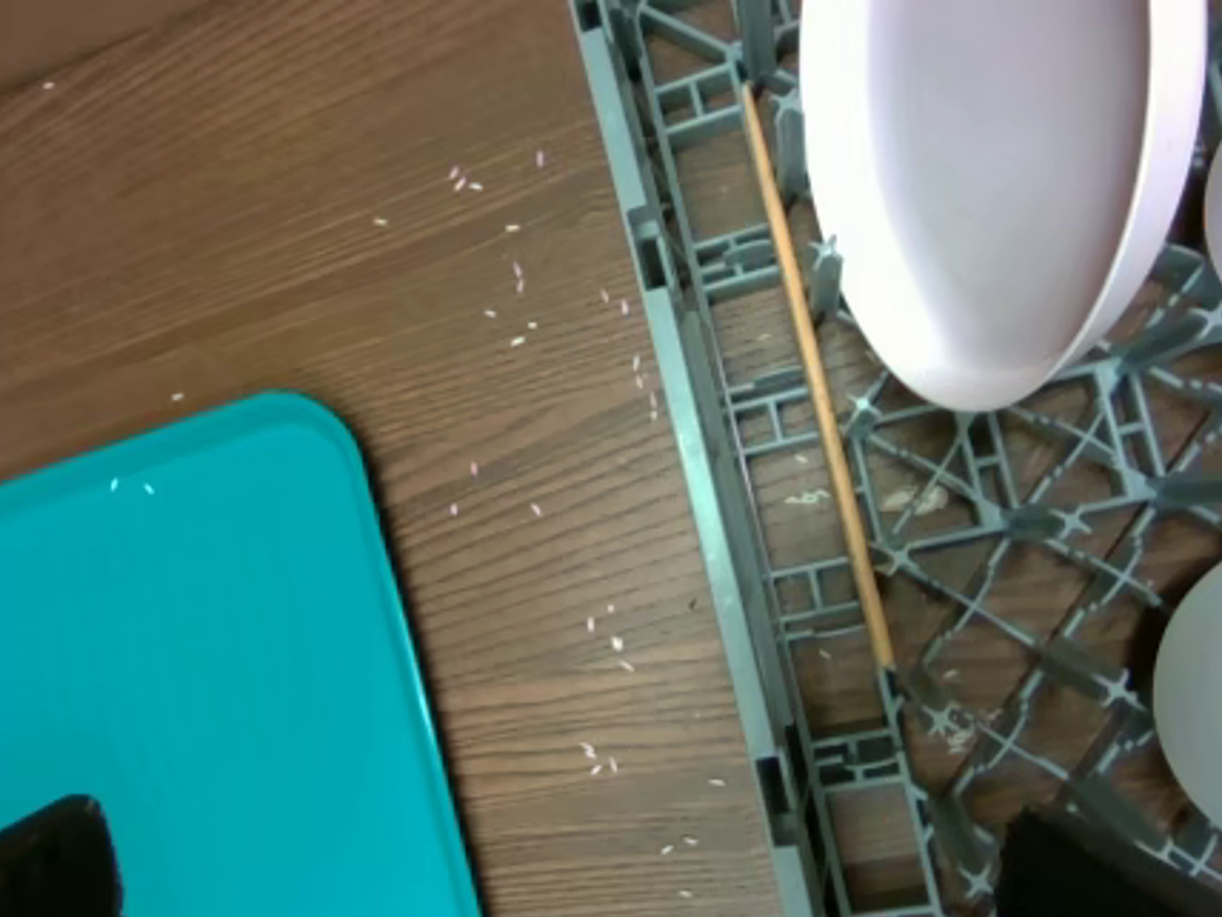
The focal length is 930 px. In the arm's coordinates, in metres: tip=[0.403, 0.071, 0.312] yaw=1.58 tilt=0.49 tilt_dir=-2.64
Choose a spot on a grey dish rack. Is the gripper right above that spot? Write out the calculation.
Grey dish rack: at (1054, 509)
Going straight down, the gripper lands at: (720, 620)
Gap right in the image ≈ 0.121 m
Gap up in the image ≈ 0.037 m
Image right, in the arm's axes = (cos(yaw), sin(yaw)) = (cos(1.58), sin(1.58)) = (-0.009, 1.000)
Image up, in the arm's axes = (-sin(yaw), cos(yaw)) = (-1.000, -0.009)
Move = gap right × image right + gap up × image up = 0.121 × (-0.009, 1.000) + 0.037 × (-1.000, -0.009) = (-0.038, 0.121) m
New position = tip + move = (0.403, 0.071) + (-0.038, 0.121) = (0.365, 0.192) m
Distance to move = √((-0.038)² + 0.121²) = 0.127 m
Lined up (within 0.02 m)? 0.127 ≥ 0.02, so no
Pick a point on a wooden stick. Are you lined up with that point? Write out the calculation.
Wooden stick: at (749, 104)
Going straight down, the gripper lands at: (720, 620)
Gap right in the image ≈ 0.006 m
Gap up in the image ≈ 0.204 m
Image right, in the arm's axes = (cos(yaw), sin(yaw)) = (cos(1.58), sin(1.58)) = (-0.009, 1.000)
Image up, in the arm's axes = (-sin(yaw), cos(yaw)) = (-1.000, -0.009)
Move = gap right × image right + gap up × image up = 0.006 × (-0.009, 1.000) + 0.204 × (-1.000, -0.009) = (-0.204, 0.004) m
New position = tip + move = (0.403, 0.071) + (-0.204, 0.004) = (0.199, 0.075) m
Distance to move = √((-0.204)² + 0.004²) = 0.204 m
Lined up (within 0.02 m)? 0.204 ≥ 0.02, so no
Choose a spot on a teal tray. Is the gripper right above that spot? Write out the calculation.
Teal tray: at (152, 632)
Going straight down, the gripper lands at: (720, 620)
Gap right in the image ≈ -0.300 m
Gap up in the image ≈ -0.027 m
Image right, in the arm's axes = (cos(yaw), sin(yaw)) = (cos(1.58), sin(1.58)) = (-0.009, 1.000)
Image up, in the arm's axes = (-sin(yaw), cos(yaw)) = (-1.000, -0.009)
Move = gap right × image right + gap up × image up = -0.300 × (-0.009, 1.000) + (-0.027) × (-1.000, -0.009) = (0.030, -0.300) m
New position = tip + move = (0.403, 0.071) + (0.030, -0.300) = (0.433, -0.229) m
Distance to move = √(0.030² + (-0.300)²) = 0.301 m
Lined up (within 0.02 m)? 0.301 ≥ 0.02, so no
